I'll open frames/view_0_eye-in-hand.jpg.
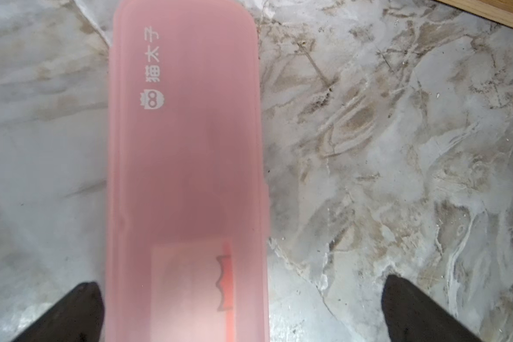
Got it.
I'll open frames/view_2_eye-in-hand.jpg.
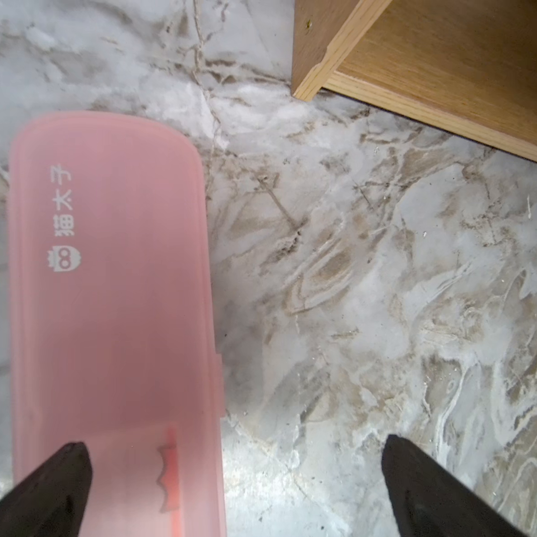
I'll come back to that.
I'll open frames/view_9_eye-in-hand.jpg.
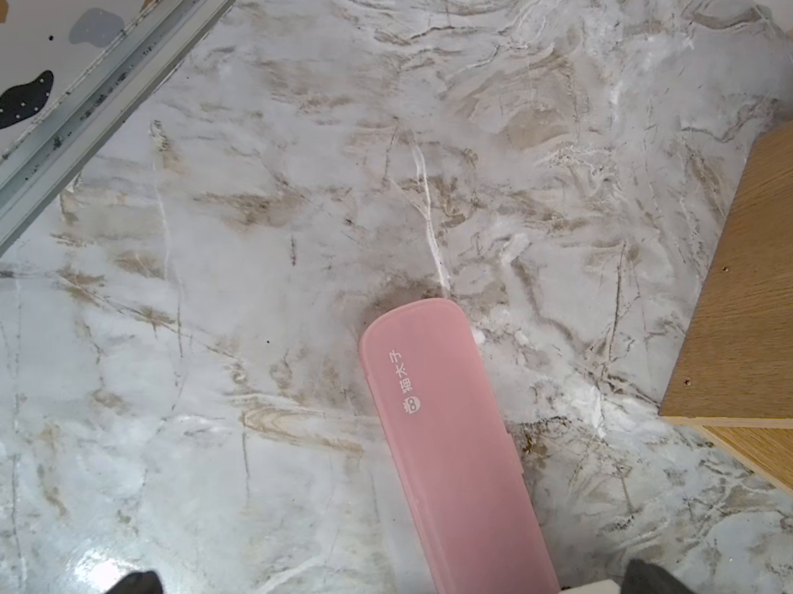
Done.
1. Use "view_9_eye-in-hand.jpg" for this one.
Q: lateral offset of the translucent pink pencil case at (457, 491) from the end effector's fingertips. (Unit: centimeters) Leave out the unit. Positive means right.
+3.9
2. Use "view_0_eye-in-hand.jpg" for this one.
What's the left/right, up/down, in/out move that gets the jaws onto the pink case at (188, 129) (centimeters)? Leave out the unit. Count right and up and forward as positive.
-2.6, +2.4, +6.3
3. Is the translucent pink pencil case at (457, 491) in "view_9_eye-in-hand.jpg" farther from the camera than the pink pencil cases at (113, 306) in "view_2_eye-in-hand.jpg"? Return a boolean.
true
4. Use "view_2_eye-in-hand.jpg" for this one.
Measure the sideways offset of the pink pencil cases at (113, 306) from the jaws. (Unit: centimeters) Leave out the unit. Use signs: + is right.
-4.7
